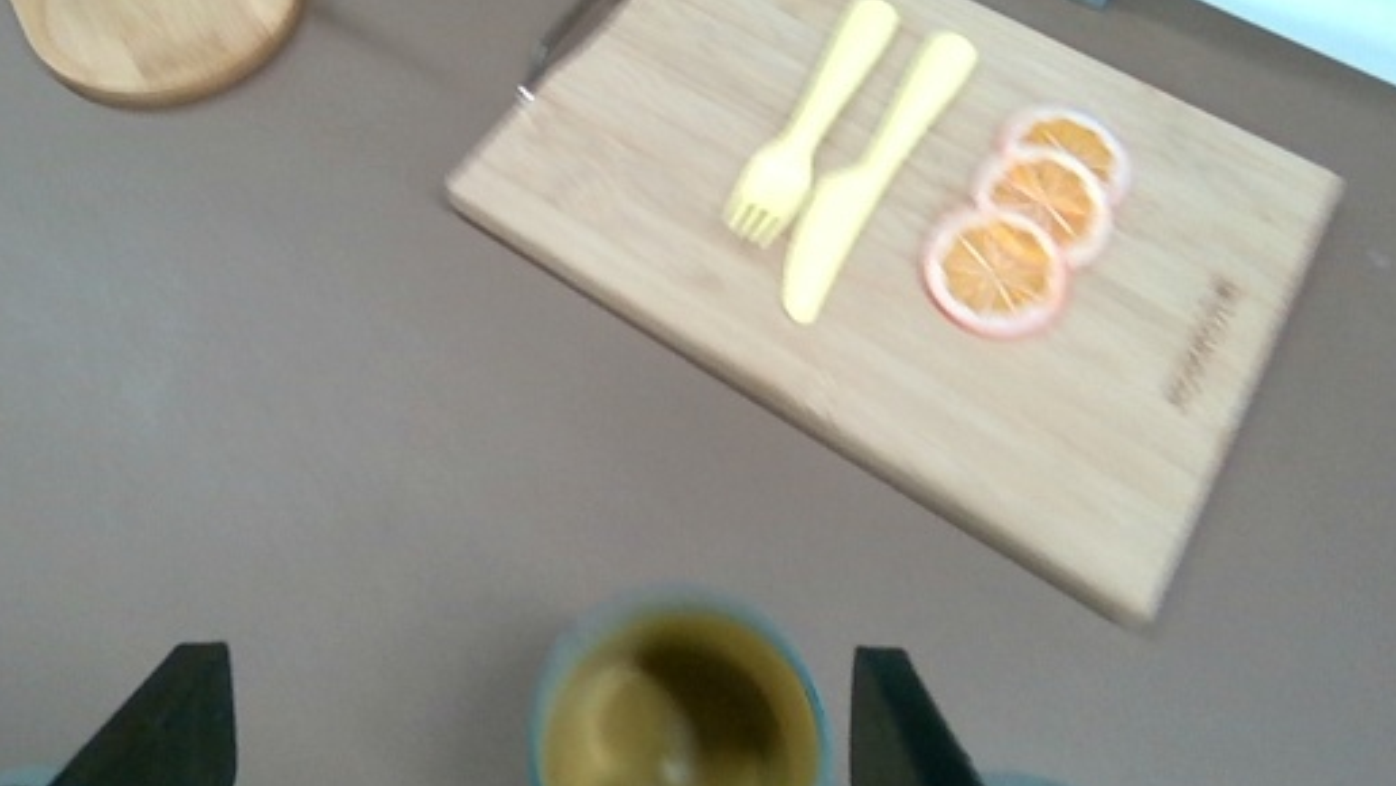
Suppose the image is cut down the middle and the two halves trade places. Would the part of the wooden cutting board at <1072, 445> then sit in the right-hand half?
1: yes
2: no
2: no
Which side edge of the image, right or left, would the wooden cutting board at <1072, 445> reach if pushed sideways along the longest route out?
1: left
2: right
1: left
